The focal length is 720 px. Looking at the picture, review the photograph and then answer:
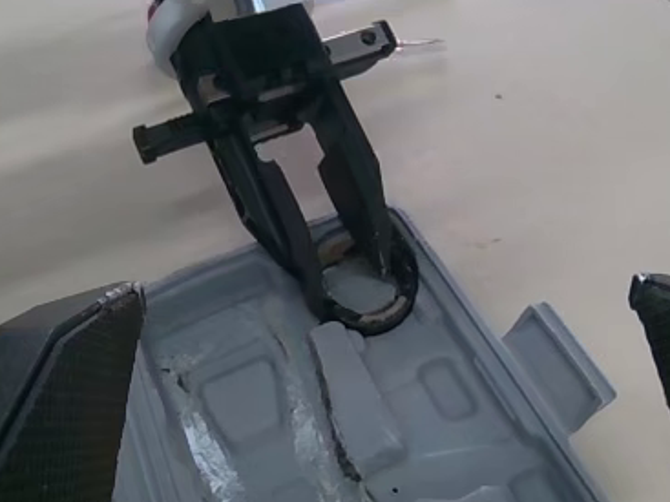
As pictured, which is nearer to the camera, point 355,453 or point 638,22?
point 355,453

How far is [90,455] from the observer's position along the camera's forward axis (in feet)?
0.26

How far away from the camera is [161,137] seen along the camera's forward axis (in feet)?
0.88

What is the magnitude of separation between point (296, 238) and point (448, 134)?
0.11 metres

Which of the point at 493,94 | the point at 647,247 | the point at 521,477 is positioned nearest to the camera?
the point at 521,477

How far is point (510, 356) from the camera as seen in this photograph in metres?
0.26

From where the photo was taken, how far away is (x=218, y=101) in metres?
0.26

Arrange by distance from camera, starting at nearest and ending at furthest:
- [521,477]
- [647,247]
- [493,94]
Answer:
[521,477]
[647,247]
[493,94]

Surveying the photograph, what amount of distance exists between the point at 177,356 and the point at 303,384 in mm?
50

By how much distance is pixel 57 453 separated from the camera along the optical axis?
70 mm

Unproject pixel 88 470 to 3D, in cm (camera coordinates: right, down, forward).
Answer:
(-2.7, 2.4, 7.9)

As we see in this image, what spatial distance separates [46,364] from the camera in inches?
2.77

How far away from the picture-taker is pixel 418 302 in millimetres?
275

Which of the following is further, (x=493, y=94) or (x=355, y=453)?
(x=493, y=94)

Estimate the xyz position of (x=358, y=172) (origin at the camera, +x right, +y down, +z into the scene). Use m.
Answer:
(0.008, -0.030, 0.272)

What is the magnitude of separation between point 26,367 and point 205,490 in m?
0.18

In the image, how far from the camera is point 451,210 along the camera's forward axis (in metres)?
0.31

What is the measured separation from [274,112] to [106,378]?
198 mm

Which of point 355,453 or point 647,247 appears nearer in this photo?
point 355,453

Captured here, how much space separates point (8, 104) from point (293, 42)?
207mm

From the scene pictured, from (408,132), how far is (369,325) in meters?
0.11

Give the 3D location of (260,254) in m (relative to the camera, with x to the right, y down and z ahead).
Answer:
(-0.030, 0.001, 0.283)

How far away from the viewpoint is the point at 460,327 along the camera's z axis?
0.27m
